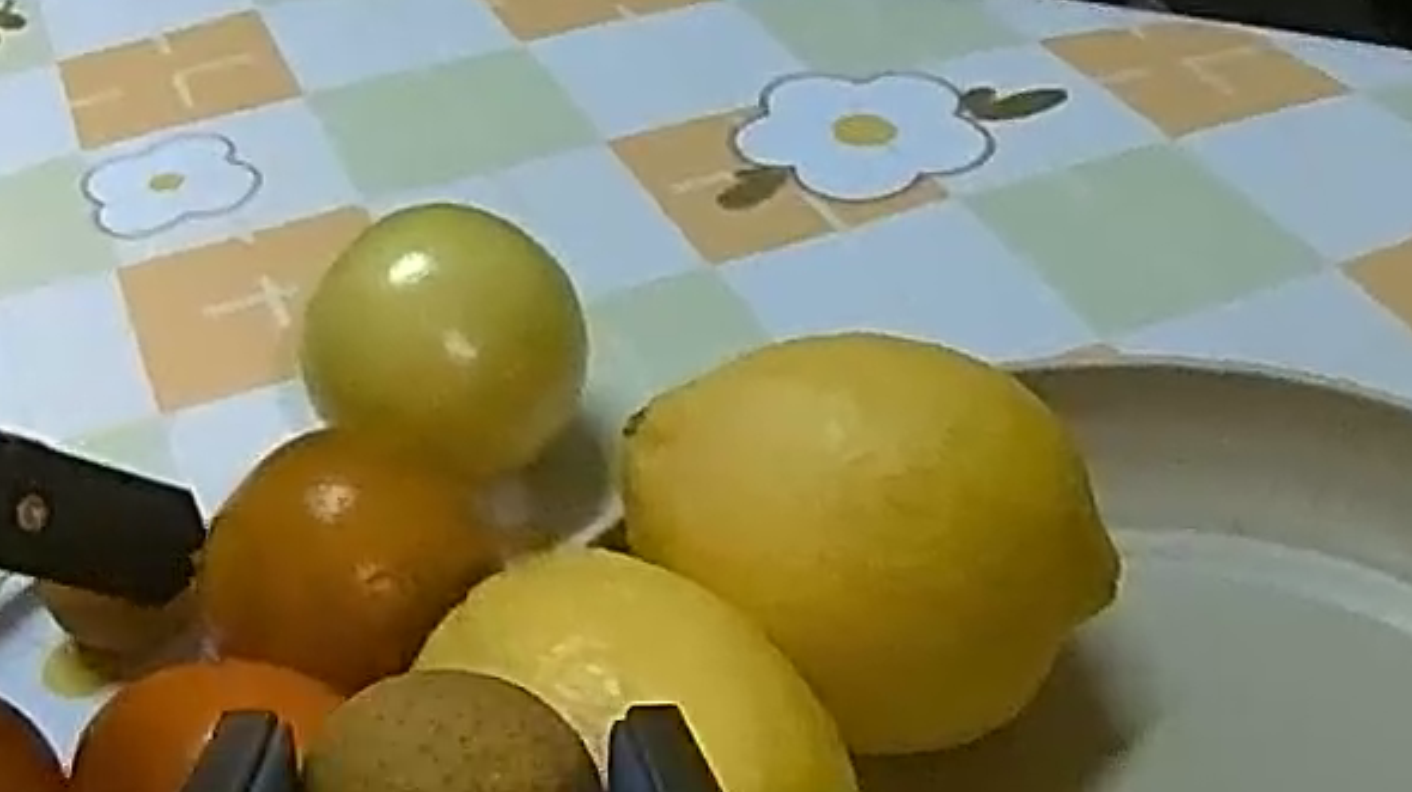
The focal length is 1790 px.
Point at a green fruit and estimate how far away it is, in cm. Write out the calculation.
Location: (446, 331)
Opposite edges: (321, 281), (580, 388)
Span in the image = √((580 - 321)² + (388 - 281)²) = 280 px
True span ≈ 4.5 cm
Depth = focal length · true span / span in the image = 1790 · 4.5 / 280 = 28.8 cm
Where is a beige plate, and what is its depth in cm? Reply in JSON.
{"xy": [1391, 654], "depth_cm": 22.9}
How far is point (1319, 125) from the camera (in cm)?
35.9
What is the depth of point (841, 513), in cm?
21.1
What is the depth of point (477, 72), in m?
0.422
